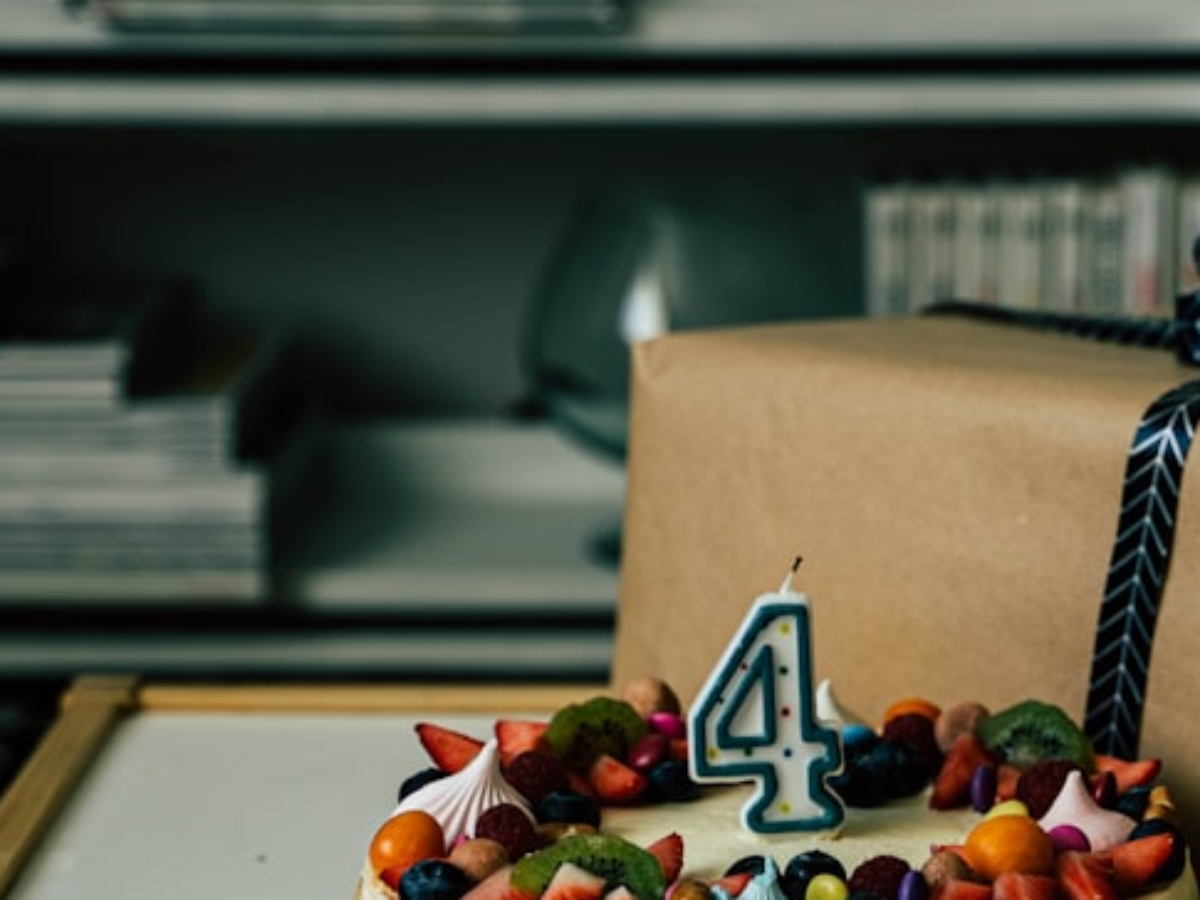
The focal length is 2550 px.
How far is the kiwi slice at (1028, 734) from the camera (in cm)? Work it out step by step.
Endpoints: (976, 734), (1087, 737)
Real size: about 3.9 cm
Size in pixels = sqrt((1087 - 976)^2 + (737 - 734)^2) = 111 px
Distance = focal length * real size / size in pixels = 2550 * 3.9 / 111 = 89.6 cm
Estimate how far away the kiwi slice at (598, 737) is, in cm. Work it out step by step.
Endpoints: (546, 742), (647, 720)
Real size: about 3.6 cm
Size in pixels = sqrt((647 - 546)^2 + (742 - 720)^2) = 103 px
Distance = focal length * real size / size in pixels = 2550 * 3.6 / 103 = 89.1 cm
